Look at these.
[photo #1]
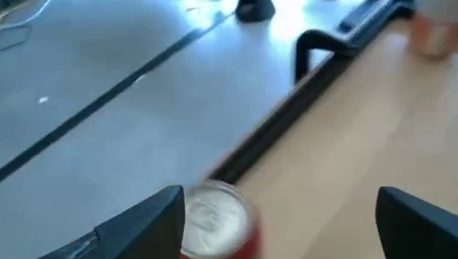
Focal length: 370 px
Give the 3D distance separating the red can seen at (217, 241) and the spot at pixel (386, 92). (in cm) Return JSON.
{"estimate_cm": 33.1}
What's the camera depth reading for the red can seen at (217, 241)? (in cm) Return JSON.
{"estimate_cm": 20.6}
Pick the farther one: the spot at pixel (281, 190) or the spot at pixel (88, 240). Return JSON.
{"estimate": "spot at pixel (281, 190)"}
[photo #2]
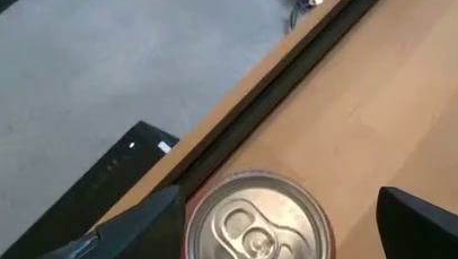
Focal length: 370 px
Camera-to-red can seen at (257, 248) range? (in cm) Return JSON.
{"estimate_cm": 12.7}
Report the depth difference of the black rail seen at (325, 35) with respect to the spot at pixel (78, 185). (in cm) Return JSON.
{"estimate_cm": -37.2}
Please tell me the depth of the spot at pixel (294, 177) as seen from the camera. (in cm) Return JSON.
{"estimate_cm": 25.9}
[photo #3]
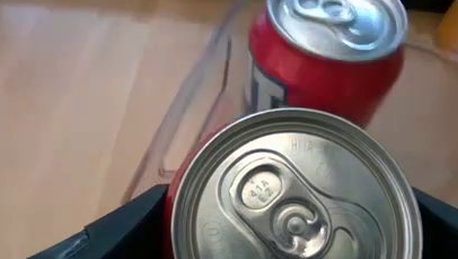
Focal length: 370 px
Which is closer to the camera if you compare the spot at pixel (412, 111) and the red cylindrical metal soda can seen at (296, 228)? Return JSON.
{"estimate": "red cylindrical metal soda can seen at (296, 228)"}
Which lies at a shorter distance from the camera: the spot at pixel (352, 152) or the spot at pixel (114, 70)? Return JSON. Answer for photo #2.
{"estimate": "spot at pixel (352, 152)"}
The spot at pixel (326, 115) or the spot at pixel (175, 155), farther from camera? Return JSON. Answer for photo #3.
{"estimate": "spot at pixel (175, 155)"}
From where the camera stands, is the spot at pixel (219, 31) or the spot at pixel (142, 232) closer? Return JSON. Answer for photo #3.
{"estimate": "spot at pixel (142, 232)"}
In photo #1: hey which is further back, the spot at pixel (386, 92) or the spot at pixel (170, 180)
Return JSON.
{"estimate": "spot at pixel (170, 180)"}
